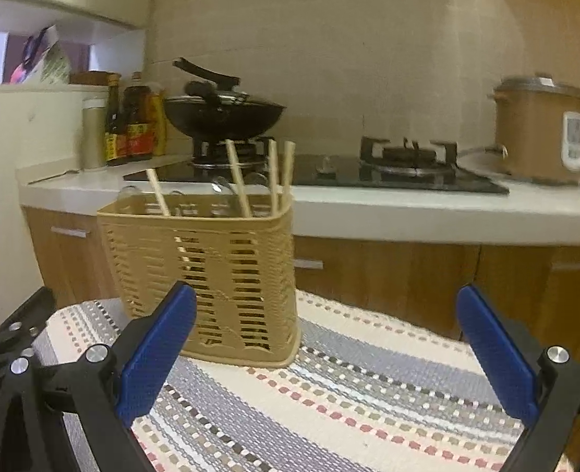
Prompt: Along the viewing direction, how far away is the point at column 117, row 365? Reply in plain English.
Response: About 7.1 cm from the camera.

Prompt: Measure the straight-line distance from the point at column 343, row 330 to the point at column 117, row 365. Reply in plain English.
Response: I'd say 28.4 cm.

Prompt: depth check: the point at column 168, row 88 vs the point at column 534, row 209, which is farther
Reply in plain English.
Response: The point at column 168, row 88 sits farther back.

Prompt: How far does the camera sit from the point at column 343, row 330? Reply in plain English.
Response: The point at column 343, row 330 sits about 32.9 cm away.

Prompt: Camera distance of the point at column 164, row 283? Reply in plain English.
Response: I'd say 27.5 cm.

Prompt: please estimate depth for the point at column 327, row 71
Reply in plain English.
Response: 89.8 cm.

